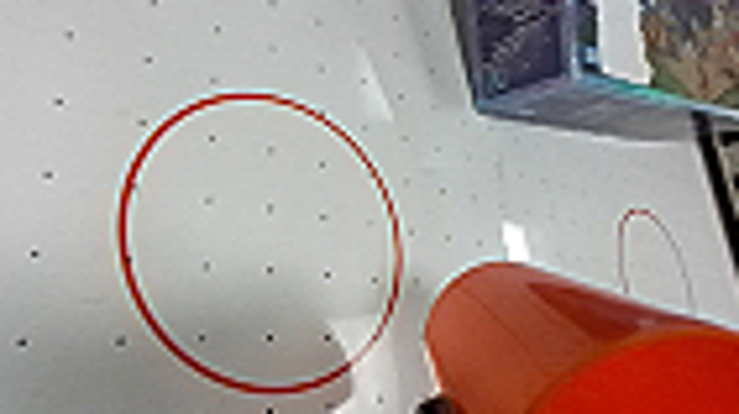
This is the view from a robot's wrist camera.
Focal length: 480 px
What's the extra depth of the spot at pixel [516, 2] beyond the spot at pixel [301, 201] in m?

0.063

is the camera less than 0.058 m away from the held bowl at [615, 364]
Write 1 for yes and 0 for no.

0

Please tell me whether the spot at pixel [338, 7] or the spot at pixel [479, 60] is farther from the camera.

spot at pixel [479, 60]

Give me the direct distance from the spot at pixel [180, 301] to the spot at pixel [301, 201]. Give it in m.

0.061

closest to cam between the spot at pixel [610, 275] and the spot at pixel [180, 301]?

spot at pixel [180, 301]

